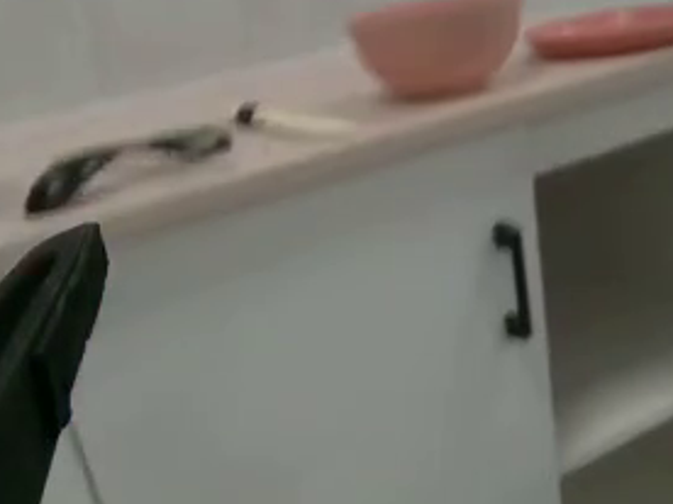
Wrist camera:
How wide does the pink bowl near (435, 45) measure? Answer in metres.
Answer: 0.075 metres
